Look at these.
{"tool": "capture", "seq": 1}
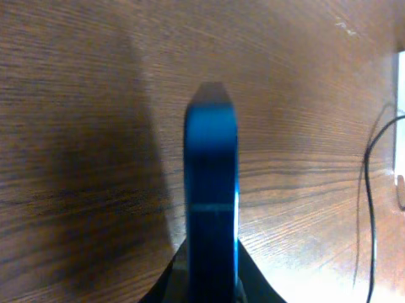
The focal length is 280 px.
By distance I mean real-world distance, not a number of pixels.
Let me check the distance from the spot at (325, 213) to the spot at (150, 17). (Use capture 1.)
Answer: ~22.4 cm
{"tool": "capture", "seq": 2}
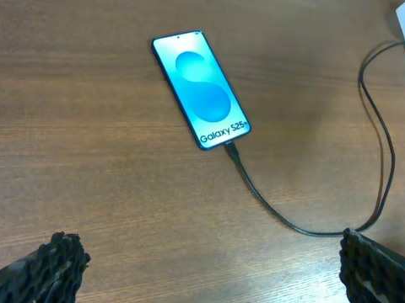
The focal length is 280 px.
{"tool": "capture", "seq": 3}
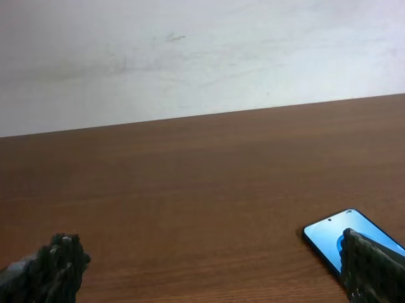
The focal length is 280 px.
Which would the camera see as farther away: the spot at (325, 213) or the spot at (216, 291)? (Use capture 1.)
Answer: the spot at (325, 213)
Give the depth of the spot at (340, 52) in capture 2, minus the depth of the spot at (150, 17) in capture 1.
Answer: 33.5 cm
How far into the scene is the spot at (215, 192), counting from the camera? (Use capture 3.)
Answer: ~38.2 cm
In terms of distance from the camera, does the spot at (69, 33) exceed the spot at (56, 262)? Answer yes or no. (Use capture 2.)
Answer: yes
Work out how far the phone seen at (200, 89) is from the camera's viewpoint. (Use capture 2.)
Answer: ~34.1 cm
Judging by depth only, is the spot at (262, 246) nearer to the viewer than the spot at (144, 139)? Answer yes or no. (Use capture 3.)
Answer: yes
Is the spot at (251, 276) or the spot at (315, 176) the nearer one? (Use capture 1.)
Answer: the spot at (251, 276)
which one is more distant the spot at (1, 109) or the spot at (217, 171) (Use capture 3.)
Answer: the spot at (1, 109)
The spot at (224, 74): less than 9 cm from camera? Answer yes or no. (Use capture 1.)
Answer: no
